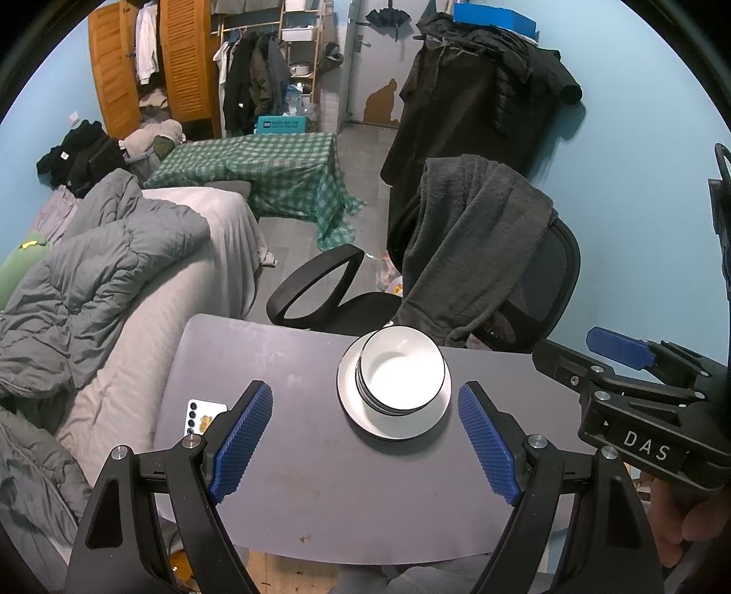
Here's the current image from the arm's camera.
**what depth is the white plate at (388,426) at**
34.3 cm.

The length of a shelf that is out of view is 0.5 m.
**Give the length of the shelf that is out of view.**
0.5 m

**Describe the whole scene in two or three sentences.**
A black gripper with blue pads reaches over a grey table holding white dishes with dark rims. Behind the table is a black office chair with a grey cloth draped over it, and a bed with grey bedding is on the left. Further back are hanging clothes, an open wooden wardrobe and a surface covered with a green checked cloth, between light blue walls.

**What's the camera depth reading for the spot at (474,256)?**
54.8 cm.

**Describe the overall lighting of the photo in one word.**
Bright

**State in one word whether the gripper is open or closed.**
Open

